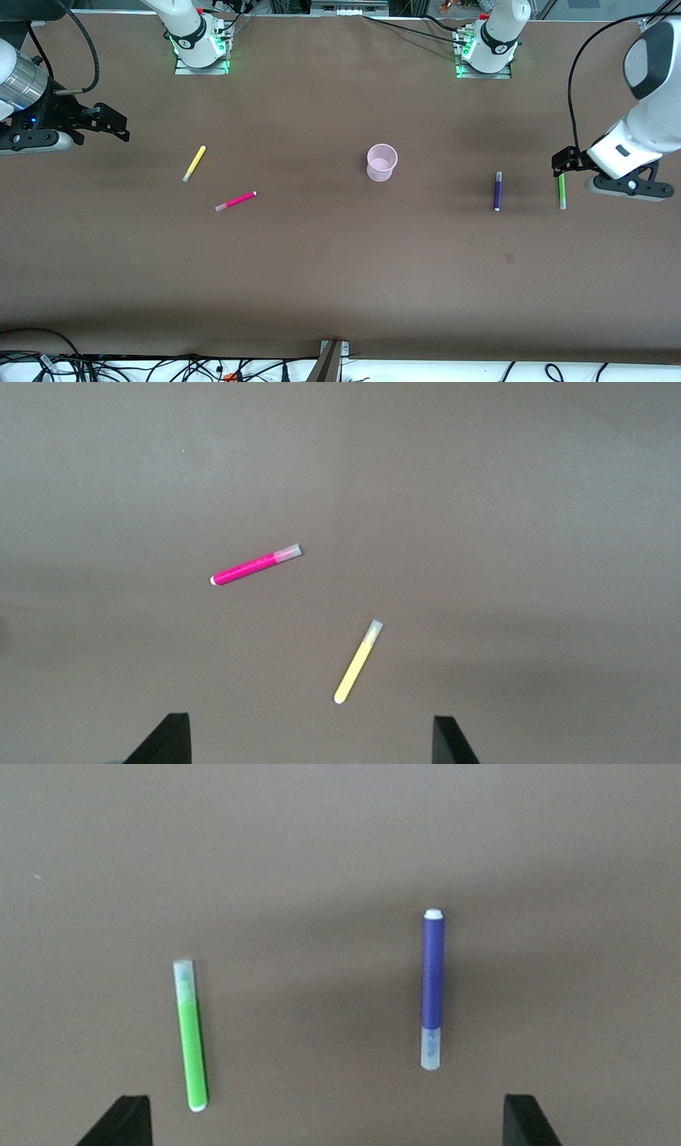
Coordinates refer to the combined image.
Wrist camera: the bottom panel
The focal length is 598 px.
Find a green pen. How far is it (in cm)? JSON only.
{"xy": [191, 1038], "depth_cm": 50.5}
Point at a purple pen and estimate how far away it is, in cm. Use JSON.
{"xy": [432, 988], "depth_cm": 48.0}
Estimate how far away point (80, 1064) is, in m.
0.524
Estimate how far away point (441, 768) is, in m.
0.459
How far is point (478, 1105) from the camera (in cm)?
50.0
